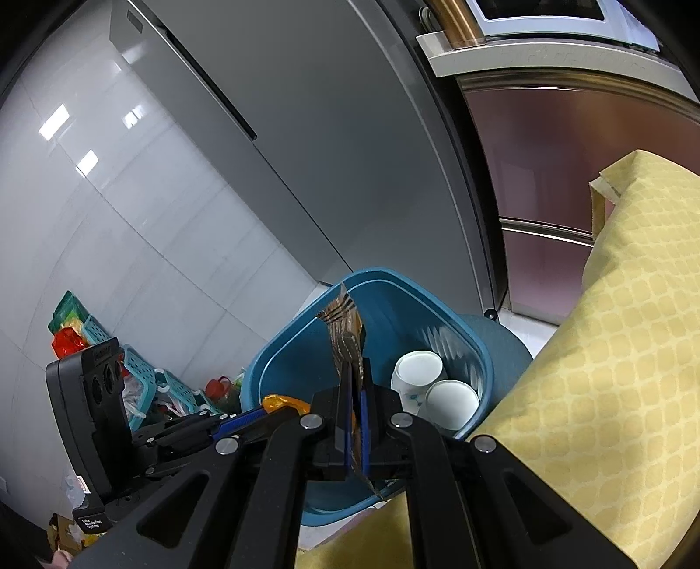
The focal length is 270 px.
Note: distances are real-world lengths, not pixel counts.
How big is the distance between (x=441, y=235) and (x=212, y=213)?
0.93m

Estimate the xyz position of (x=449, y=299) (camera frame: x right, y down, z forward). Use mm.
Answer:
(289, -9, 760)

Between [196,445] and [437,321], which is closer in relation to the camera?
[196,445]

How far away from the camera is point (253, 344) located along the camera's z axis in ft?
4.27

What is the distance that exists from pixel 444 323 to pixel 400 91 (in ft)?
1.16

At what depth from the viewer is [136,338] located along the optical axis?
87.6cm

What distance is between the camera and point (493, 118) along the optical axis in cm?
33.4

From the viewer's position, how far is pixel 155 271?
88.9 cm

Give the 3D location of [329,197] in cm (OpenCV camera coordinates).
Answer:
(-6.2, -28.3, 68.7)

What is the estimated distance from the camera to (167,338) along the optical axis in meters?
0.98

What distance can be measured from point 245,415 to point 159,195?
42.57 inches

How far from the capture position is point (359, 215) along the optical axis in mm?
682

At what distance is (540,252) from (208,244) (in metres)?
1.18

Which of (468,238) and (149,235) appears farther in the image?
(149,235)

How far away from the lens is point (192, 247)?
3.203 ft

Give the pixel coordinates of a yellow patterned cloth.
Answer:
(634, 332)

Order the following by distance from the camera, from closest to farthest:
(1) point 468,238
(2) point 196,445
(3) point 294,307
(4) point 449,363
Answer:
(2) point 196,445, (4) point 449,363, (1) point 468,238, (3) point 294,307

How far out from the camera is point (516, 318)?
27.93 inches
